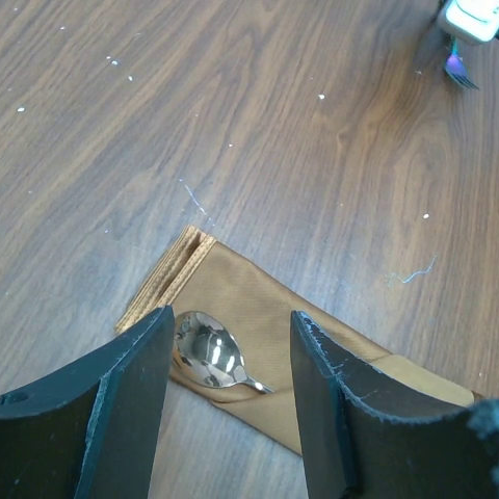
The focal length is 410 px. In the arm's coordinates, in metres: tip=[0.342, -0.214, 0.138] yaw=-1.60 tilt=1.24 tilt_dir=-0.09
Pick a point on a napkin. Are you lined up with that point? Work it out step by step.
Napkin: at (201, 276)
Spot straight below the gripper: (207, 358)
Error right in the picture ≈ -0.007 m
Error up in the picture ≈ 0.053 m
Picture right, in the arm's axes = (cos(yaw), sin(yaw)) = (cos(-1.60), sin(-1.60)) = (-0.029, -1.000)
Picture up, in the arm's axes = (-sin(yaw), cos(yaw)) = (1.000, -0.029)
Move = error right * picture right + error up * picture up = -0.007 * (-0.029, -1.000) + 0.053 * (1.000, -0.029) = (0.053, 0.005) m
Target = tip + move = (0.342, -0.214) + (0.053, 0.005) = (0.395, -0.209) m
Length of the move = sqrt(0.053^2 + 0.005^2) = 0.053 m
Lined up (within 0.02 m)? 0.053 >= 0.02, so no
